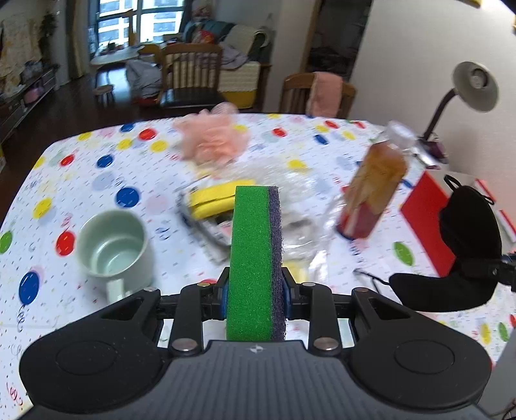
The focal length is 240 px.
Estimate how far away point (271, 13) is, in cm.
160.9
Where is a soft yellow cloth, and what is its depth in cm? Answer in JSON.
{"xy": [213, 200], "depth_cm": 30.2}
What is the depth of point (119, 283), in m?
0.196
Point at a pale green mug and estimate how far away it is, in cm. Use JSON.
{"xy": [115, 256], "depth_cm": 27.2}
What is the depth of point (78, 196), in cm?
33.9
